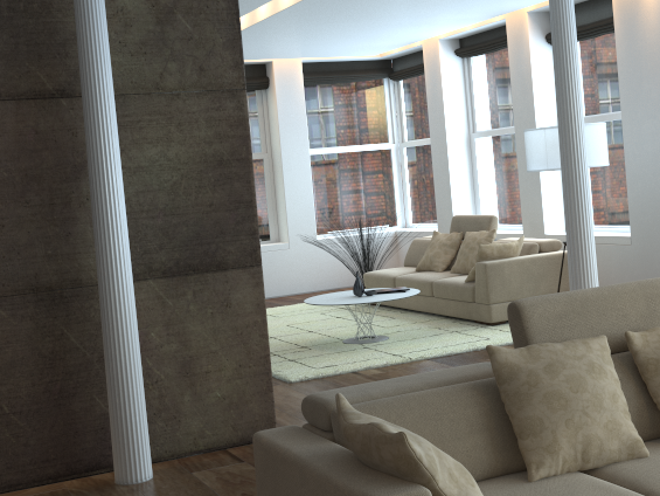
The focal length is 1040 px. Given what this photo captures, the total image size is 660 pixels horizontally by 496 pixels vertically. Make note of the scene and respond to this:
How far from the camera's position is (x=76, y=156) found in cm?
549

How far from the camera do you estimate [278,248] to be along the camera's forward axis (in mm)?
13226

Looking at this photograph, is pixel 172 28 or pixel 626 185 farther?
pixel 626 185

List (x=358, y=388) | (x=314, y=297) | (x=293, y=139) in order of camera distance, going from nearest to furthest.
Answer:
(x=358, y=388), (x=314, y=297), (x=293, y=139)

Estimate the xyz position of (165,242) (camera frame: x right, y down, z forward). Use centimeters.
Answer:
(-90, -3, 570)

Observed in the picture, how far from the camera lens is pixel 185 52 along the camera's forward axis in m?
5.71

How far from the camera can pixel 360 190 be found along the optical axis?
14.0 meters

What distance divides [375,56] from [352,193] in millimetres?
1856

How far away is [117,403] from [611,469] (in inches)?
106

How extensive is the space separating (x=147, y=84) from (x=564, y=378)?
3.01 meters

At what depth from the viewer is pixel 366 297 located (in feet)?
29.3

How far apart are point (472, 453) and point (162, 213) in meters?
2.69

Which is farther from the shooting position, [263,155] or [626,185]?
[263,155]

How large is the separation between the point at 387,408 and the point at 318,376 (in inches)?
167

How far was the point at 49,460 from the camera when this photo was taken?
5.48 metres

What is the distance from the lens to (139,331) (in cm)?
566

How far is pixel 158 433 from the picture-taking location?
5.71 metres

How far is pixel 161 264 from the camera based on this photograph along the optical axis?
18.7 ft

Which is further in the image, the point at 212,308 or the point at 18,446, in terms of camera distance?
the point at 212,308

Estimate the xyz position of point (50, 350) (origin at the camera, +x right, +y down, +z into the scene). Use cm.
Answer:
(-146, 53, 547)

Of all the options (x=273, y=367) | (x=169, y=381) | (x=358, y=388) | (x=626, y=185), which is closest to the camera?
(x=358, y=388)

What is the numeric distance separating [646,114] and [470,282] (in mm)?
2197

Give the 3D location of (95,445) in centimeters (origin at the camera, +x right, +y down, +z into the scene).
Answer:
(-125, 104, 558)
